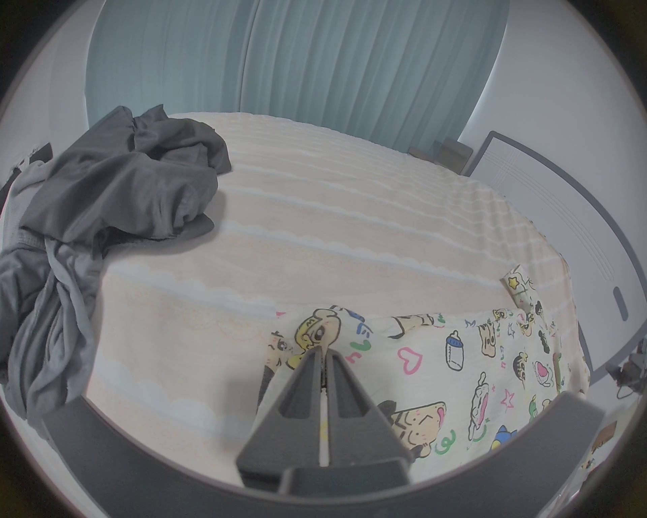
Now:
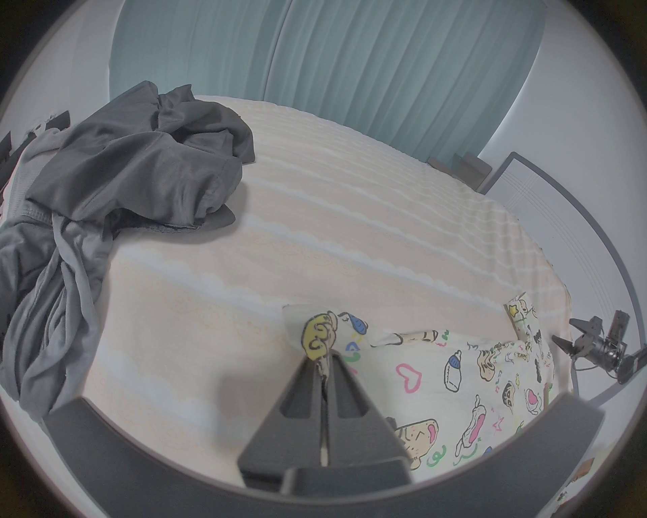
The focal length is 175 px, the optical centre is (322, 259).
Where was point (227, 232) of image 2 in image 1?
[207, 238]
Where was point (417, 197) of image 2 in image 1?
[397, 186]
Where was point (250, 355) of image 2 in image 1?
[235, 352]
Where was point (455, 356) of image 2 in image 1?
[452, 337]
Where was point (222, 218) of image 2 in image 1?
[201, 226]
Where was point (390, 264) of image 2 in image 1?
[372, 251]
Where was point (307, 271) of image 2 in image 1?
[286, 267]
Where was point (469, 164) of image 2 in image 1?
[449, 149]
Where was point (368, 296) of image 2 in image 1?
[351, 284]
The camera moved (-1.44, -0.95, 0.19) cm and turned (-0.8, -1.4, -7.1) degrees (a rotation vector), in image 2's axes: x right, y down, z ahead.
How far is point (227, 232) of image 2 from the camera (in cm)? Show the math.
Same point in image 1: (207, 238)
Lens distortion: too large to triangulate
Estimated depth ≈ 14.6 cm
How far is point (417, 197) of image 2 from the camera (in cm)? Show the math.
Same point in image 1: (397, 186)
Lens distortion: too large to triangulate
Estimated depth ≈ 37.0 cm
